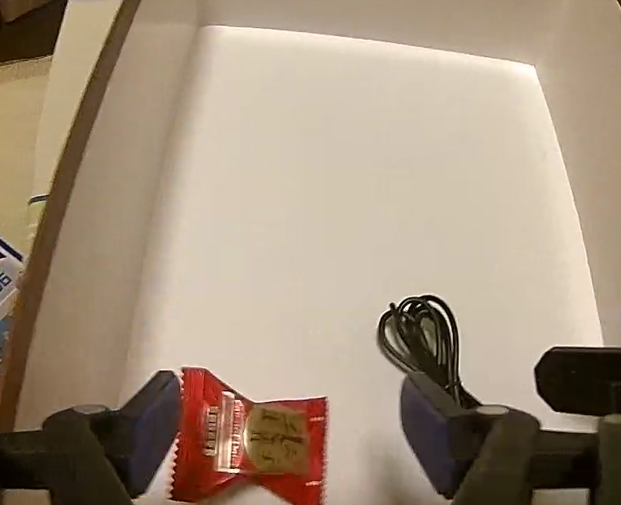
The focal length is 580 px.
In this image, the point at (583, 263) is behind the point at (295, 416) by roughly 7.7 centimeters.
In this image, the point at (126, 167) is behind the point at (66, 330) by roughly 6.1 centimeters.
Taking depth into account, the point at (233, 330) and the point at (295, 416) are 5.8 centimeters apart.
From the viewpoint of this photo, the point at (233, 330) is 26.7 centimeters away.
The point at (126, 167) and the point at (406, 84) sit about 20.0 centimeters from each other.
Seen from the camera, the point at (406, 84) lies at a depth of 35.7 centimeters.
